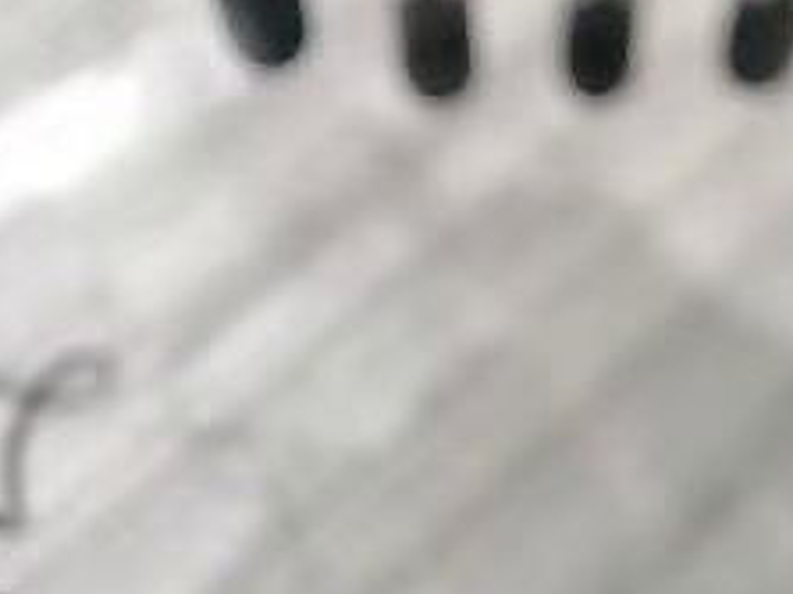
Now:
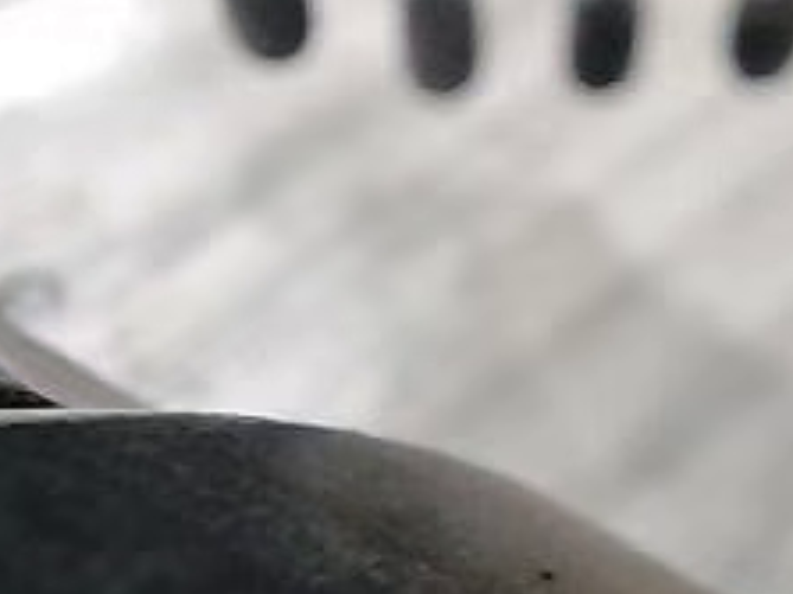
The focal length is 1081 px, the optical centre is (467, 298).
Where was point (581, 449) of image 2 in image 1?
[639, 504]
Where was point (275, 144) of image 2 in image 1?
[298, 215]
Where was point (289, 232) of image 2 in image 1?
[320, 305]
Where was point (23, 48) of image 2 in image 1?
[37, 141]
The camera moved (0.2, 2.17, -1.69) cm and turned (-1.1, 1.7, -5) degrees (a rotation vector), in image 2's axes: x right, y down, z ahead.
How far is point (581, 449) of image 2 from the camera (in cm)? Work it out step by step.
In image 1: (639, 504)
Lens distortion: small
Corrected for the turn = (639, 504) rotated by (1.1, -1.7, 5) degrees = (588, 494)
Disparity in y = 494 - 449 = 45 px
Pixels from centre = 494 - 298 = 196 px
Depth = (focal length × move down - pixels from centre × move ahead) / disparity = (1081 × 2.17 - 196 × (-1.69)) / 45 = (2345.77 - (-331.24)) / 45 = 2677.01 / 45 = 59.5 cm
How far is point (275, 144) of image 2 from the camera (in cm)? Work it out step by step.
In image 1: (298, 215)
Lens distortion: small
Corrected for the turn = (298, 215) rotated by (1.1, -1.7, 5) degrees = (274, 178)
Disparity in y = 178 - 144 = 34 px
Pixels from centre = 178 - 298 = -120 px
Depth = (focal length × move down - pixels from centre × move ahead) / disparity = (1081 × 2.17 - (-120) × (-1.69)) / 34 = (2345.77 - 202.8) / 34 = 2142.97 / 34 = 63.0 cm
